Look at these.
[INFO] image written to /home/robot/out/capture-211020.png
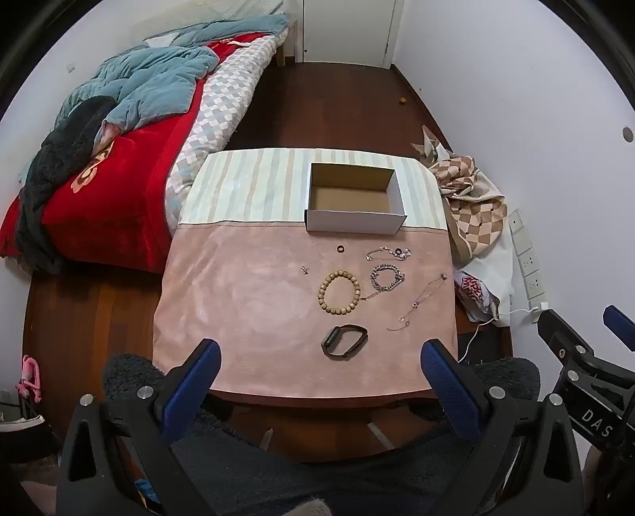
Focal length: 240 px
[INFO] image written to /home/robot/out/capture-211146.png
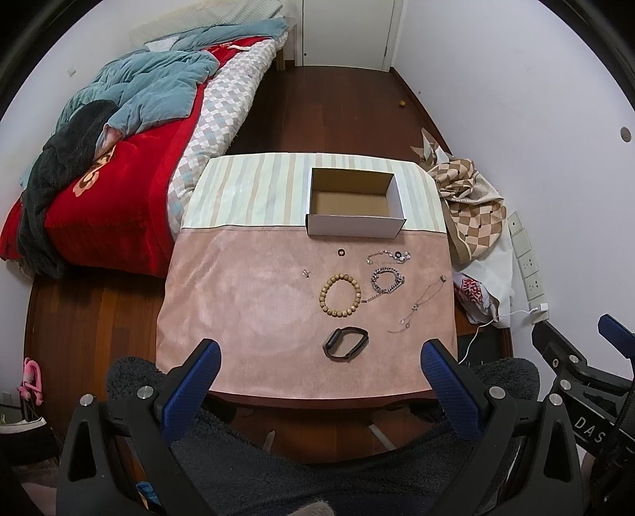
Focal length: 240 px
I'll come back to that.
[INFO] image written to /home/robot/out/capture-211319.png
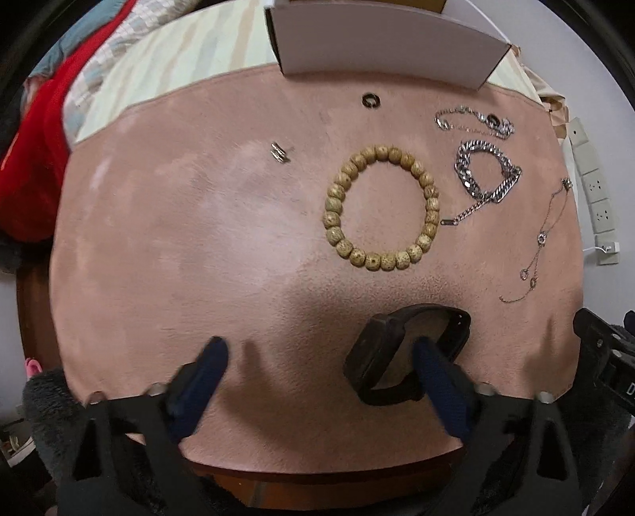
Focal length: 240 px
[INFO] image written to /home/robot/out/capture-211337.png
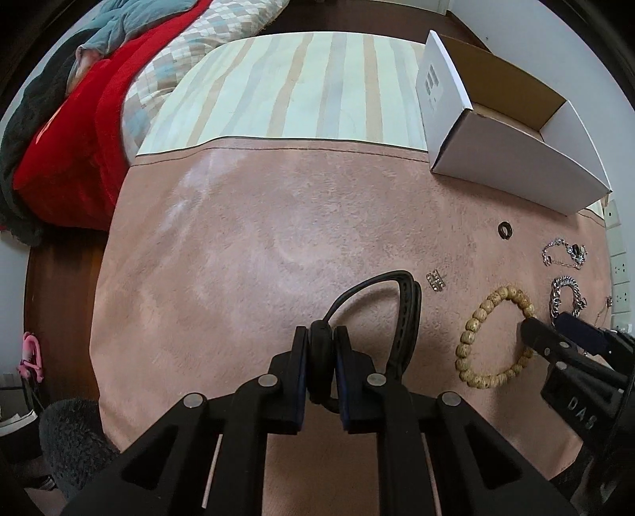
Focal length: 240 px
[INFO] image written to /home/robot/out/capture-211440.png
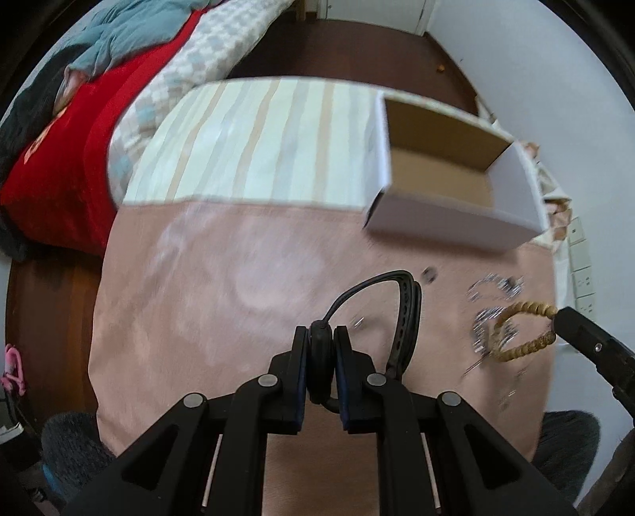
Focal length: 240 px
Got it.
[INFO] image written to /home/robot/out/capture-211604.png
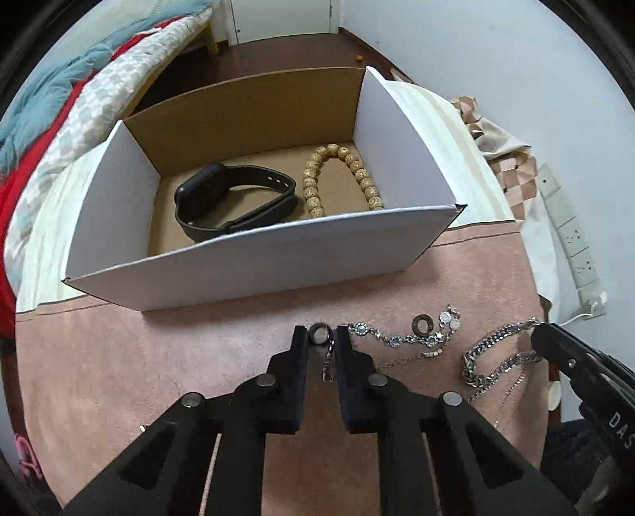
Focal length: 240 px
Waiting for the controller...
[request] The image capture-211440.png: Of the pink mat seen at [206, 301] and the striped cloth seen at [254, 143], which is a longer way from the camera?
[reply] Of the pink mat seen at [206, 301] and the striped cloth seen at [254, 143], the more remote from the camera is the striped cloth.
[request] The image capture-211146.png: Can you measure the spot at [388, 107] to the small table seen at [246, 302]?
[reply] The distance of the spot at [388, 107] from the small table seen at [246, 302] is about 1.747 m.
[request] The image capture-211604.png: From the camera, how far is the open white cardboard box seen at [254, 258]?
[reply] The camera sees the open white cardboard box seen at [254, 258] at a depth of 0.088 m.
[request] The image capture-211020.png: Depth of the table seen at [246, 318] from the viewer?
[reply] The table seen at [246, 318] lies at roughly 0.399 m from the camera.
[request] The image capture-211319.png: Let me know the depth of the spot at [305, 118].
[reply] The depth of the spot at [305, 118] is 0.153 m.
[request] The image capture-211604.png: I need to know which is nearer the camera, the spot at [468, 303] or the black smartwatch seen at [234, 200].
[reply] Of the black smartwatch seen at [234, 200] and the spot at [468, 303], the one nearer the lens is the spot at [468, 303].
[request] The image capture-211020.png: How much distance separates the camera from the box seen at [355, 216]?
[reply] The distance between the camera and the box seen at [355, 216] comes out to 0.417 m.
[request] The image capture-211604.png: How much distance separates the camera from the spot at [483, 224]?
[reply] The camera sees the spot at [483, 224] at a depth of 0.158 m.
